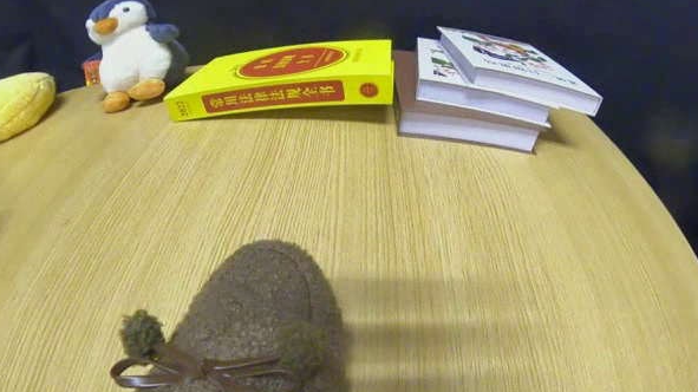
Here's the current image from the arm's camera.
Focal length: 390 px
### Guess how far pixel (227, 65) is from the lens. Roughly is fine. Tell me briefly.
Around 49 centimeters.

### Give the depth of pixel (400, 184) relative to the camera. Roughly is fine. Tell me briefly.
Approximately 33 centimeters.

### Report the depth value at pixel (542, 183). Roughly is fine. Tell me briefly.
Maybe 35 centimeters.

### Camera-to-pixel (298, 71) range? Roughly is fine. Tell me briefly.
Somewhere near 41 centimeters.

### Which one is farther, camera-wise: pixel (193, 91) or pixel (558, 370)? Tell me briefly.
Pixel (193, 91), by depth.

